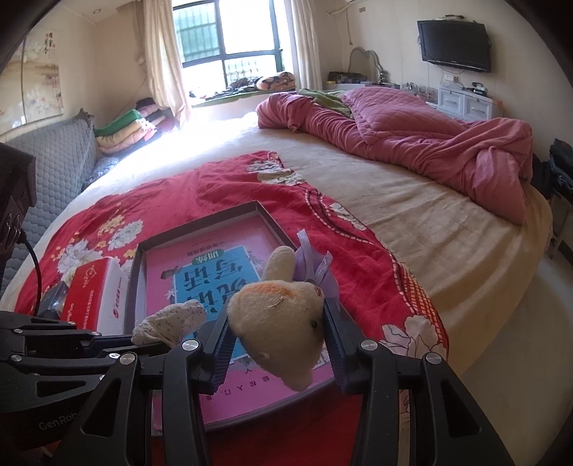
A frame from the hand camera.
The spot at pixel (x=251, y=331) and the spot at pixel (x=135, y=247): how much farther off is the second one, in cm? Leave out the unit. 27.5
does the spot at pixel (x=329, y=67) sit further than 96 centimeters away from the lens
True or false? True
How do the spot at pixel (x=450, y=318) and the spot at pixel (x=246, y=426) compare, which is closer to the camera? spot at pixel (x=246, y=426)
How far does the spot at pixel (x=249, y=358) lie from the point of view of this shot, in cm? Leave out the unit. 19.3
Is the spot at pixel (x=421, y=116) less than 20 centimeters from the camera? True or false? False
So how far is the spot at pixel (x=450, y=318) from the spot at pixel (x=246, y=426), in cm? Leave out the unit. 23.9
